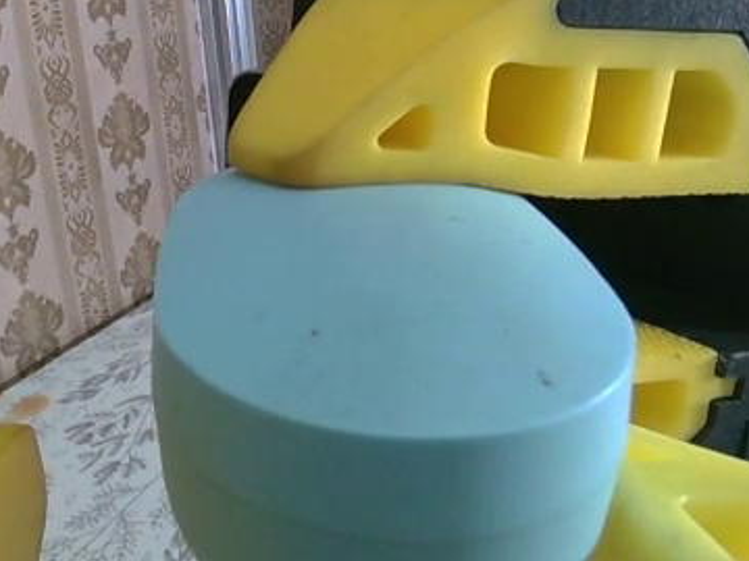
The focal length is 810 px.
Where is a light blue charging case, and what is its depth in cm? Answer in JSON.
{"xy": [394, 364], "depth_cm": 5.9}
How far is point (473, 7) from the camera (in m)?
0.09
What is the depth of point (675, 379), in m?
0.10
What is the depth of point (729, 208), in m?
0.12
